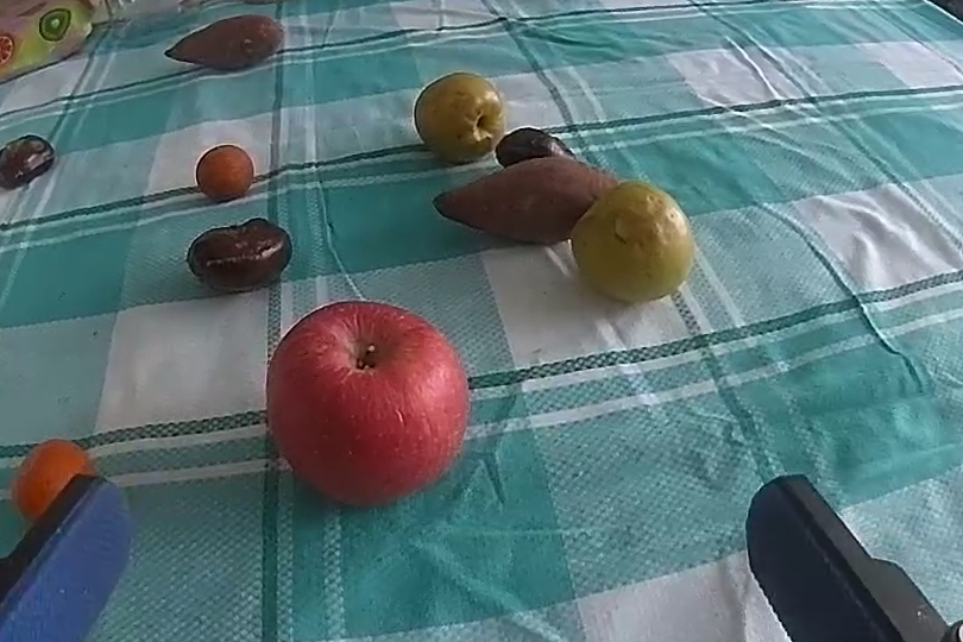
Input: To crop this photo so the small orange at column 50, row 463 is cut out but the red apple stays in, which side should be trimmed: right or left?
A: right
B: left
Output: B
Input: To start with the leftmost of the two items in the image, which should the arm pick up, the red apple or the small orange at column 50, row 463?
A: the red apple
B: the small orange
Output: B
